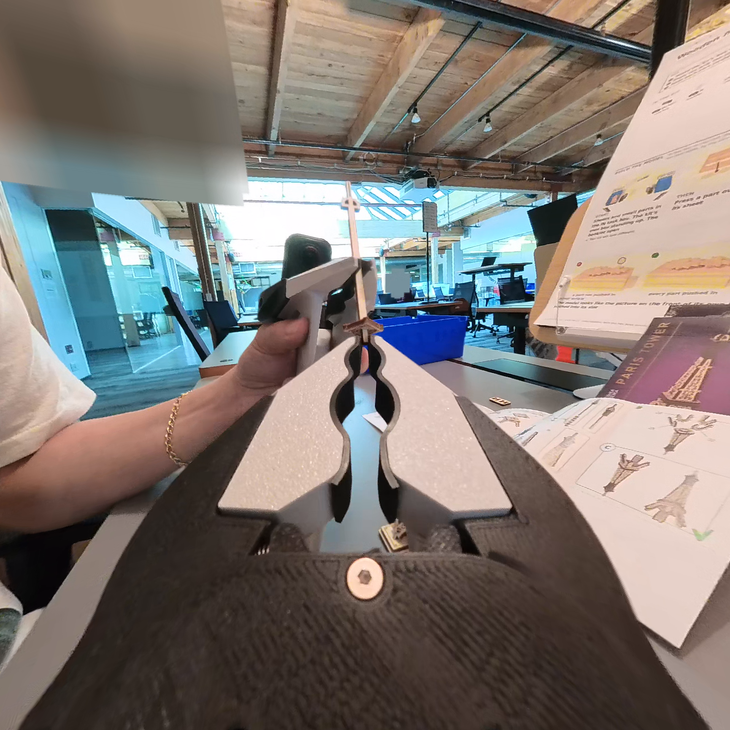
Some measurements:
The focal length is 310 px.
camera-to-kit box near [671, 367] minus camera-to-spire near [353, 245] (inches)?
Answer:
About 4.1 in further away.
Pick the nearer of the paper stand near [651, 197] and the collar near [362, 327].
Answer:
Pretty sure it's the collar.
Compute the depth of pixel [65, 641] in camera coordinates. In inches, please.
Answer:
Approximately 6.4 in.
delta depth pixel [454, 100] vs pixel [299, 351] (inches)?
Answer:
Estimated 157.6 in.
How far into the scene is pixel [695, 23], counting from the camera (inches)?
Answer:
Its depth is about 116.9 in.
Give me the depth of pixel [715, 44]. In inches, please.
Answer:
It's 15.4 in away.
In terms of depth, which comes first from the camera: pixel [693, 368] or pixel [532, 412]?
Answer:
Closer: pixel [693, 368]
